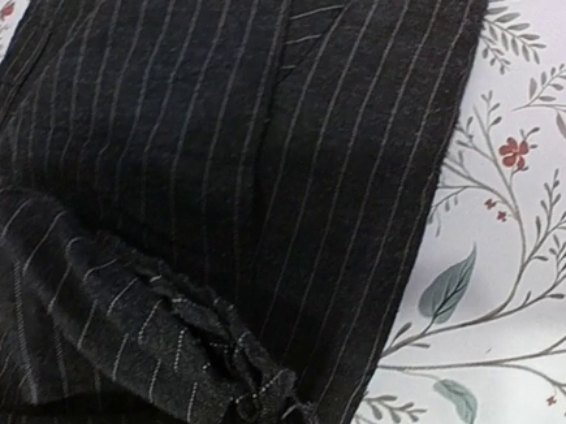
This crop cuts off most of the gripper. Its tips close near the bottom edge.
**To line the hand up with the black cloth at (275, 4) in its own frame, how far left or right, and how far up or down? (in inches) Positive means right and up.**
(0.3, 3.2)

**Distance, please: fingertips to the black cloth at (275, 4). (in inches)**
5.9

